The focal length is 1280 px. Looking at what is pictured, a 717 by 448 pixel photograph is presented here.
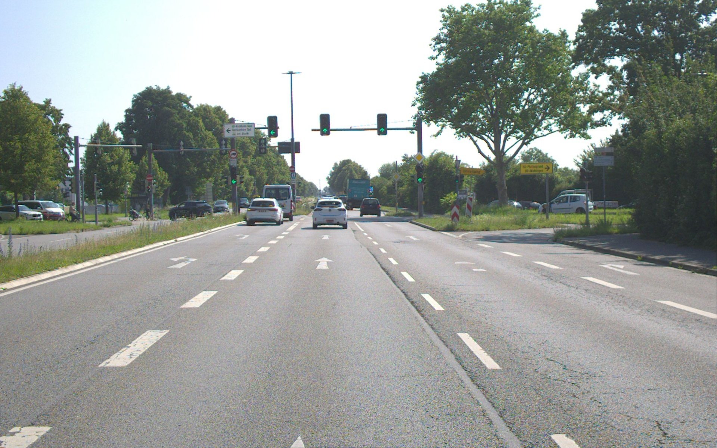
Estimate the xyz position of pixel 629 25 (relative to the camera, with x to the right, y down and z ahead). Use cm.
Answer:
(1197, -844, 5601)

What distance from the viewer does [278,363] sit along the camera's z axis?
1171cm

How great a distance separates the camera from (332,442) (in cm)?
807

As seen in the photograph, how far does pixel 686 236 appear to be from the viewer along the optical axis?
4014 cm

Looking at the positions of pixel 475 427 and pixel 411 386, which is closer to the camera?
pixel 475 427

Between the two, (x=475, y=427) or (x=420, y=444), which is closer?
(x=420, y=444)

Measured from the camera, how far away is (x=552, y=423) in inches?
345

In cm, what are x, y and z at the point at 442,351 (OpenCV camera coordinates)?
(86, 131, 1275)

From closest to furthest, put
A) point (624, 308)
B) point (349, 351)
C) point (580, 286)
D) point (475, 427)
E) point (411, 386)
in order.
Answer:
point (475, 427)
point (411, 386)
point (349, 351)
point (624, 308)
point (580, 286)

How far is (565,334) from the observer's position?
14.6 metres

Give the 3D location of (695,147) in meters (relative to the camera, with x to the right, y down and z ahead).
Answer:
(10.41, -2.20, 39.24)

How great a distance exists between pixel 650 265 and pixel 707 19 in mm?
31249

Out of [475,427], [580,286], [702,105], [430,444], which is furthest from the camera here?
[702,105]

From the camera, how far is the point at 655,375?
11.5 metres

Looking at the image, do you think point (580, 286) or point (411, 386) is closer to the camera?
point (411, 386)

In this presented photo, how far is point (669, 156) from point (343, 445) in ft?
116

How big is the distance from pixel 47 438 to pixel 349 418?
80.7 inches

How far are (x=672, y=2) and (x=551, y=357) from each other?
145 feet

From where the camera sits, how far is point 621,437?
8300 mm

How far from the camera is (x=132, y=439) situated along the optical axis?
8.10 meters

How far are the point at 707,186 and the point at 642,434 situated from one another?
30.6m

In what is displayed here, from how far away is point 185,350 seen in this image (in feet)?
41.4

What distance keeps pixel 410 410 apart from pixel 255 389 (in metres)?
1.53
